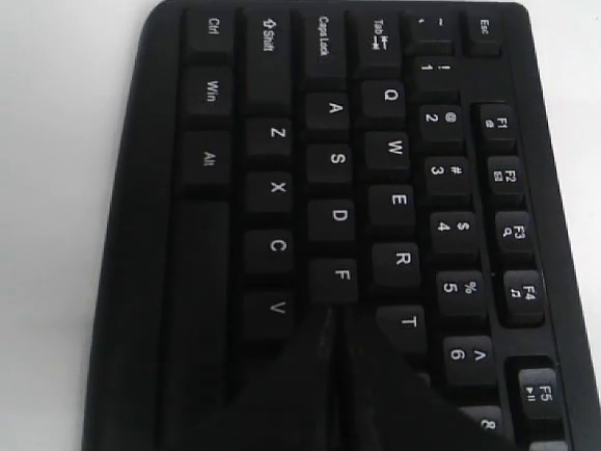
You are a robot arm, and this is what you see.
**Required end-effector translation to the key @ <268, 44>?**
left: 0.022m / up: 0.070m / forward: 0.084m

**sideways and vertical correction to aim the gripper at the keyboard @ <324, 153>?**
left: 0.003m / up: 0.038m

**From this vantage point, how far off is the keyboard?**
0.163m

